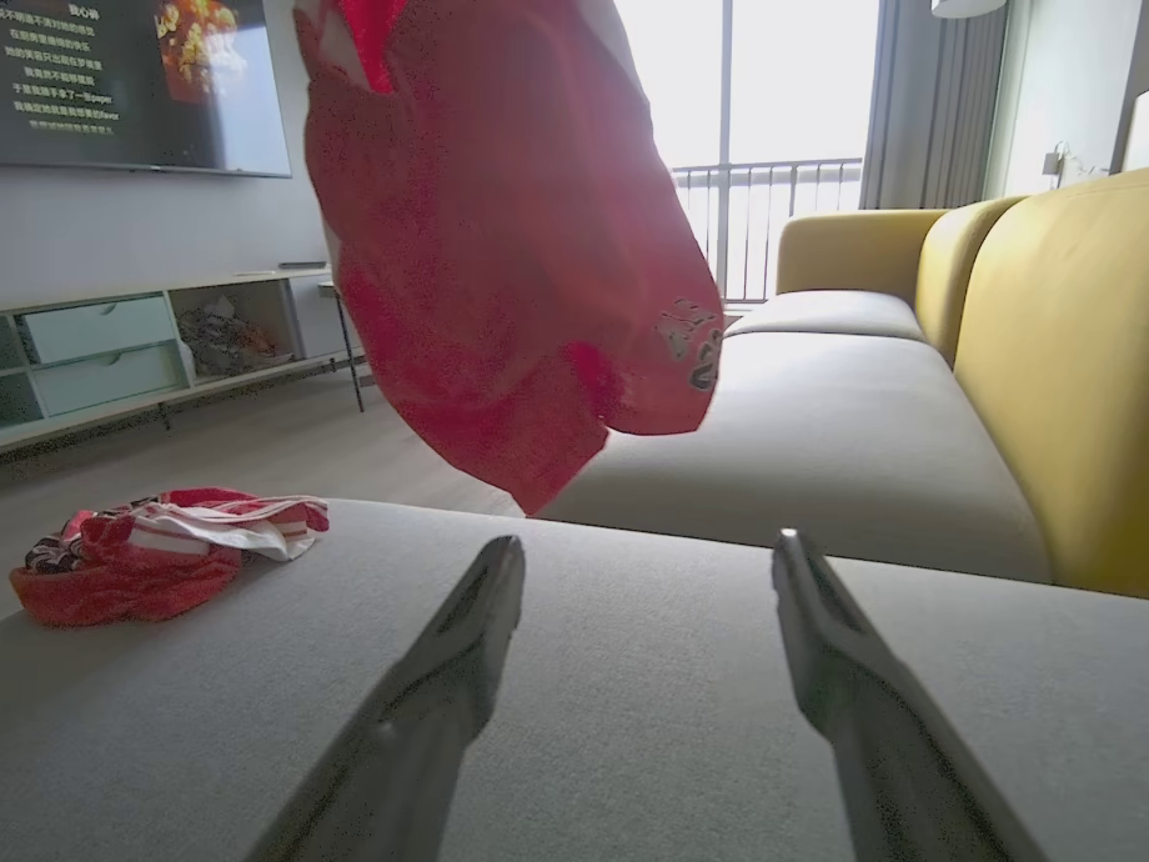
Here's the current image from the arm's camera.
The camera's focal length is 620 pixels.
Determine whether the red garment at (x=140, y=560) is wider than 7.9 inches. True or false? False
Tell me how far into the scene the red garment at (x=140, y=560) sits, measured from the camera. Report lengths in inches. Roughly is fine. 16 inches
